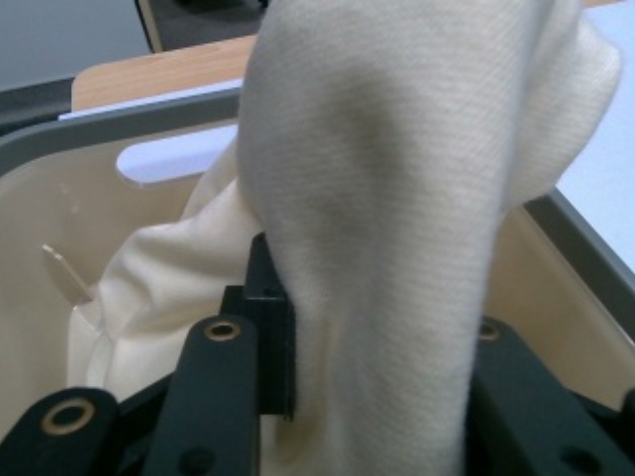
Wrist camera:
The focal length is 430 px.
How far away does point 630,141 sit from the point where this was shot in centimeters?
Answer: 28.9 cm.
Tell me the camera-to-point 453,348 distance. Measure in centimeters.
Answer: 6.2 cm.
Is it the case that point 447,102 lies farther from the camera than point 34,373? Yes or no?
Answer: No.
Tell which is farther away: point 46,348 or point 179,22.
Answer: Point 179,22.
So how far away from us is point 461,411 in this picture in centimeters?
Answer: 6.5 cm.
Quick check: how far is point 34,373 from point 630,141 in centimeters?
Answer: 35.2 cm.
